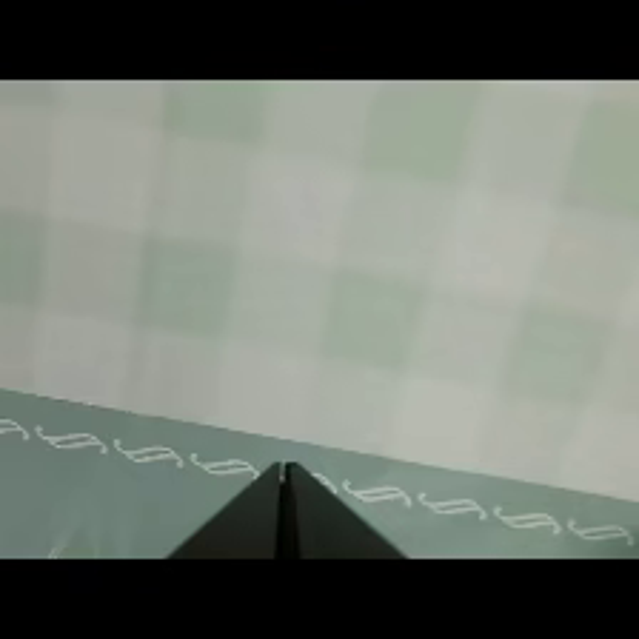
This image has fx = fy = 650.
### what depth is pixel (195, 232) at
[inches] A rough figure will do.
About 11 in.

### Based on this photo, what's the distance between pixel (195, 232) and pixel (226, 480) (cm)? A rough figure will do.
About 12 cm.

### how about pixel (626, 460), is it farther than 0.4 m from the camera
No.

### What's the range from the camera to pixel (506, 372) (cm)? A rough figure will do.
About 29 cm.

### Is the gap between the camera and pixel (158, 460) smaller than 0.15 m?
No.

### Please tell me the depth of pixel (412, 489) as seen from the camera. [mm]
About 312 mm.

